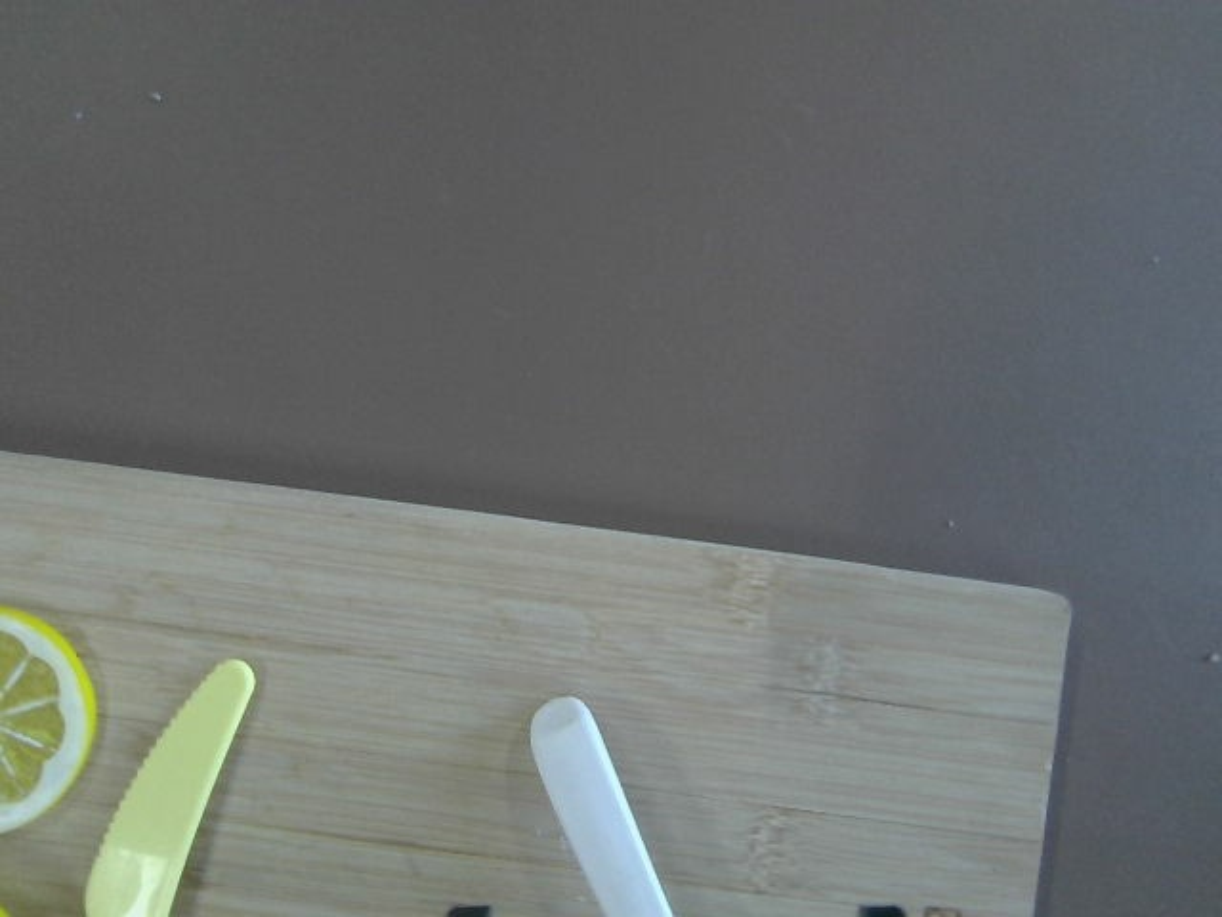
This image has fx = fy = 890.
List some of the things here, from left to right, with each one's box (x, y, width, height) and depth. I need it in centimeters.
- wooden cutting board: [0, 453, 1067, 464]; 22.9 cm
- yellow lemon slice: [0, 606, 95, 227]; 22.1 cm
- yellow plastic knife: [84, 659, 172, 258]; 21.9 cm

